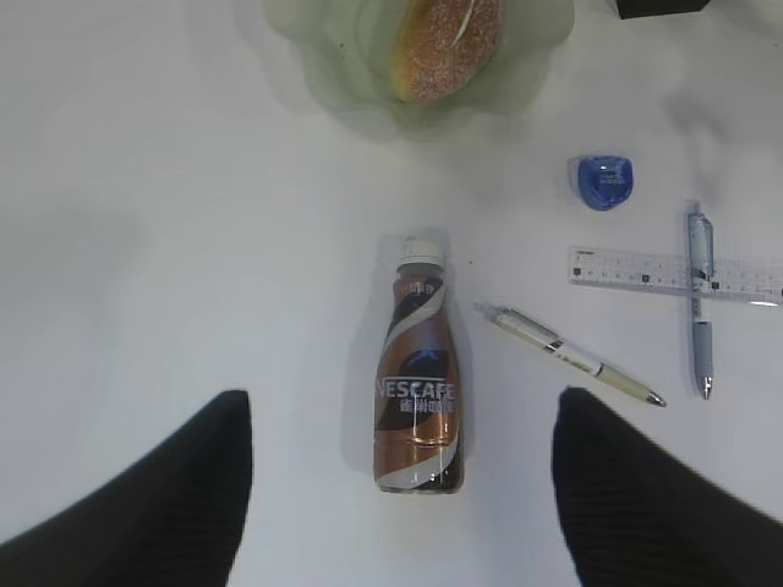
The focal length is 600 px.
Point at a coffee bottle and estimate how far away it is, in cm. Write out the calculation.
Position in the image: (419, 380)
Opposite edges: (419, 241), (419, 492)
Apparent span = 492 - 241 = 251 px
True span: about 16.2 cm
Distance from the camera = focal length * true span / apparent span = 600 * 16.2 / 251 = 38.7 cm
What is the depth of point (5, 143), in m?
0.442
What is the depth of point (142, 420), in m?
0.415
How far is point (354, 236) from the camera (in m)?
0.446
